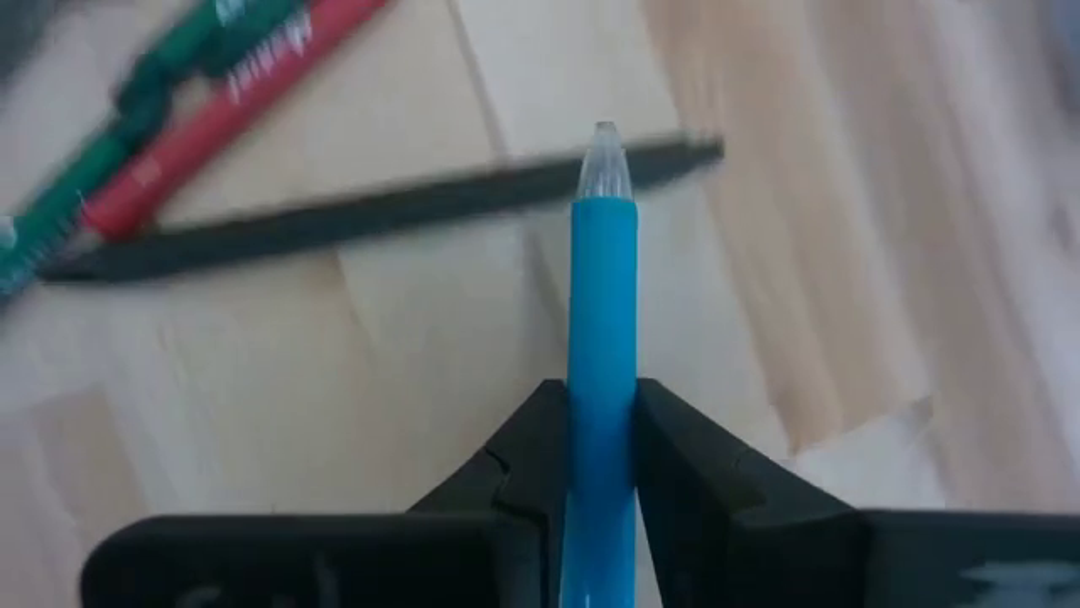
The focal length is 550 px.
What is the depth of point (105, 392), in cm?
10.7
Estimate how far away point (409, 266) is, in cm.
11.9
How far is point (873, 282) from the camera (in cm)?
13.9
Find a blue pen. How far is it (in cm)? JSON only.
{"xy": [601, 374], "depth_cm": 9.3}
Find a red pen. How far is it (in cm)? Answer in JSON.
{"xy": [125, 203], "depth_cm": 10.7}
